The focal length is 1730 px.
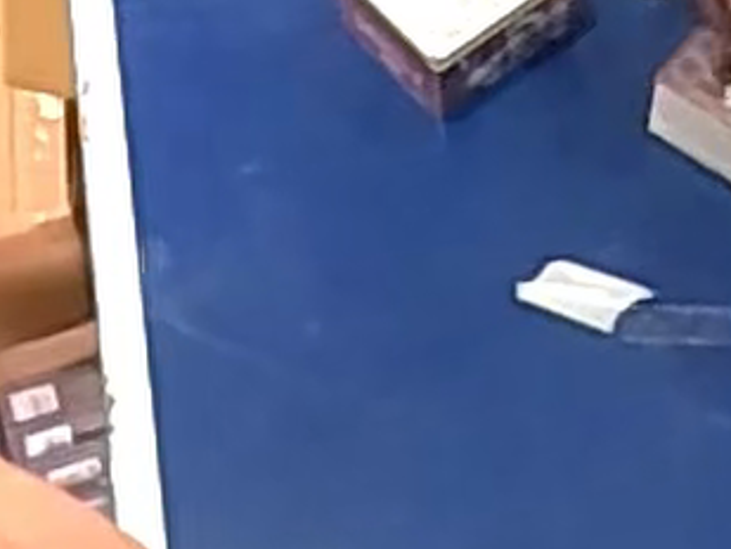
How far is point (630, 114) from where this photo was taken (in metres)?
0.821

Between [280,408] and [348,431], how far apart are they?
0.032m

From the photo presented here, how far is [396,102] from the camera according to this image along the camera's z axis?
0.818 meters

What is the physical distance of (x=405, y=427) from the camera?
0.747 m

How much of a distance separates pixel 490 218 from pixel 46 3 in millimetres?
530

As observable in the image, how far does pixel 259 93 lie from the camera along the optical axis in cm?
83.2

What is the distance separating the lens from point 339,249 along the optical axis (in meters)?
0.786

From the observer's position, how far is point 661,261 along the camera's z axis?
777mm

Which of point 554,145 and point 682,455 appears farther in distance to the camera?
point 554,145

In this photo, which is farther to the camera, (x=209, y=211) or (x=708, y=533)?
(x=209, y=211)

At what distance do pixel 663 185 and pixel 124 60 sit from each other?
0.881ft

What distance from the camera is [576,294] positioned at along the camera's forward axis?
0.769 meters

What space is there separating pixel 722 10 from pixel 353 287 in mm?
207

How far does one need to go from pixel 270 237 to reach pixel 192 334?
2.32 inches

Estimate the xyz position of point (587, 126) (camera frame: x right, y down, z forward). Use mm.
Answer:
(106, -71, 822)

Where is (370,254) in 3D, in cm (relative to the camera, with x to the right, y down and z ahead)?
(0.2, -0.9, 78.2)

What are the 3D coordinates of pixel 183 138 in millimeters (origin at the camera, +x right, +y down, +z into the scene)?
(-86, -64, 823)

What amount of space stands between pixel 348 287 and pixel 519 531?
0.437 feet

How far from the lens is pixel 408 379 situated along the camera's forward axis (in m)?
0.755

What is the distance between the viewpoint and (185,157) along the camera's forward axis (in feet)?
2.686

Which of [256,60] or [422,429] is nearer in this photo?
[422,429]
